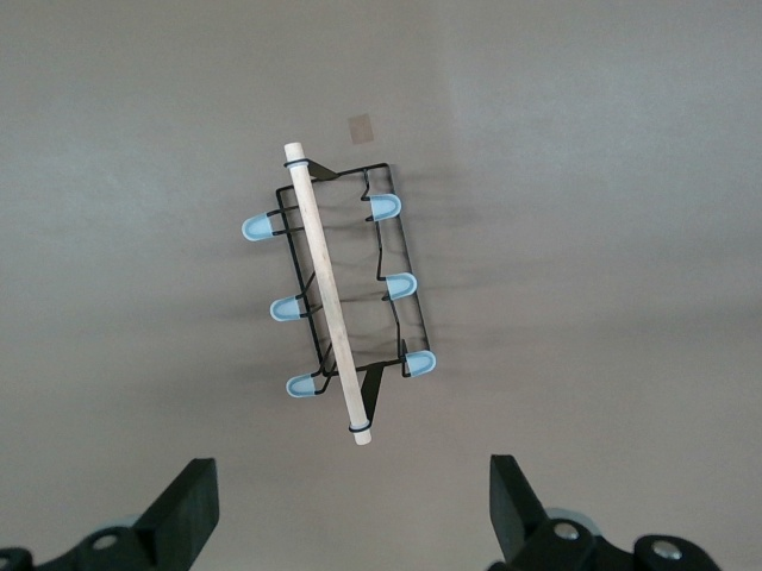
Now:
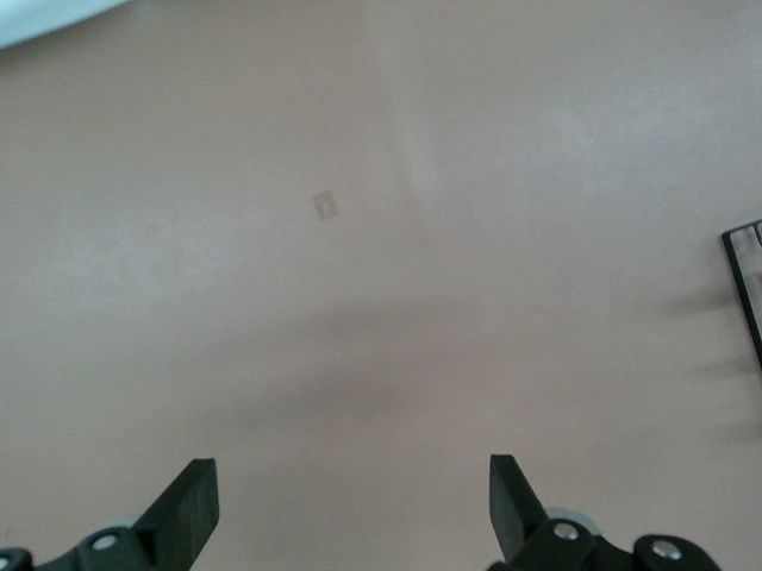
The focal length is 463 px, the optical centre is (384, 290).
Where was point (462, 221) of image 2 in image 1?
[499, 163]
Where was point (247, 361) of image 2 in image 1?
[255, 286]
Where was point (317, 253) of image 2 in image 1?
[345, 179]
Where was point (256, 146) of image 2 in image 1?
[292, 56]
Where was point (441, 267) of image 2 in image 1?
[472, 206]
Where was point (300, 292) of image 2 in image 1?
[322, 218]
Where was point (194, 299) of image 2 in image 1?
[203, 215]
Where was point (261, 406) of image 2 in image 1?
[265, 335]
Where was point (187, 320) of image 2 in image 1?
[192, 237]
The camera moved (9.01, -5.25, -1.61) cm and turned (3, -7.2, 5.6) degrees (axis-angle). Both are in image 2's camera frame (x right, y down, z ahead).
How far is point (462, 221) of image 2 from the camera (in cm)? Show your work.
Match in image 1: (499, 163)
Lens distortion: small
With the camera's turn undone = (499, 163) rotated by (-3, 7.2, -5.6) degrees = (549, 171)
Parallax in x = 549 - 462 = 87 px
Pixels from centre = 549 - 384 = 165 px
Depth = (focal length * move right - pixels from centre * move ahead) / parallax = (463 * 9.01 - 165 * (-1.61)) / 87 = (4171.63 - (-265.65)) / 87 = 4437.28 / 87 = 51.0 cm
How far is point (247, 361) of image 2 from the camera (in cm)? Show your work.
Match in image 1: (255, 286)
Lens distortion: small
With the camera's turn undone = (255, 286) rotated by (-3, 7.2, -5.6) degrees = (317, 320)
Parallax in x = 317 - 247 = 70 px
Pixels from centre = 317 - 384 = -67 px
Depth = (focal length * move right - pixels from centre * move ahead) / parallax = (463 * 9.01 - (-67) * (-1.61)) / 70 = (4171.63 - 107.87) / 70 = 4063.76 / 70 = 58.1 cm
